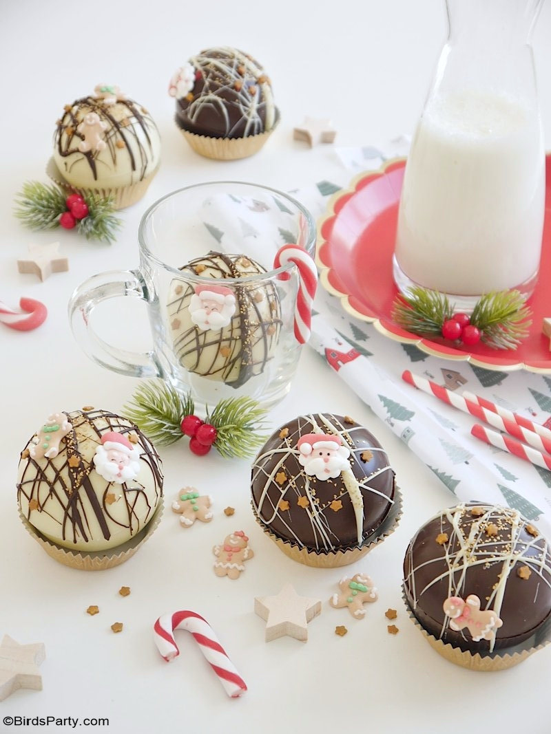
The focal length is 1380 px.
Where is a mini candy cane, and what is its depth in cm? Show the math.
Position in the image: (303, 286)
Edges: (294, 244), (307, 340)
Span in pixels = sqrt((307 - 294)**2 + (340 - 244)**2) = 97 px
True span ~ 5.0 cm
Distance from the camera = focal length * true span / span in pixels = 1380 * 5.0 / 97 = 71.1 cm
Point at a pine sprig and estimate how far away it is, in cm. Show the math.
Position in the image: (54, 206)
Edges: (15, 199), (120, 223)
Span in pixels = sqrt((120 - 15)**2 + (223 - 199)**2) = 108 px
True span ~ 6.8 cm
Distance from the camera = focal length * true span / span in pixels = 1380 * 6.8 / 108 = 86.9 cm
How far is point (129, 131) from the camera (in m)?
0.848
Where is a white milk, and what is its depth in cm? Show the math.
Position in the image: (473, 197)
Edges: (460, 294), (486, 95)
Span in pixels = sqrt((486 - 460)**2 + (294 - 95)**2) = 201 px
True span ~ 11.1 cm
Distance from the camera = focal length * true span / span in pixels = 1380 * 11.1 / 201 = 76.2 cm
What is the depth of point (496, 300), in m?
0.764
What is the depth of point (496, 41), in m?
0.735
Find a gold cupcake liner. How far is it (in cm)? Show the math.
Position in the image: (338, 554)
Edges: (285, 554), (397, 526)
Span in pixels = sqrt((397 - 285)**2 + (554 - 526)**2) = 115 px
True span ~ 5.6 cm
Distance from the camera = focal length * true span / span in pixels = 1380 * 5.6 / 115 = 67.2 cm
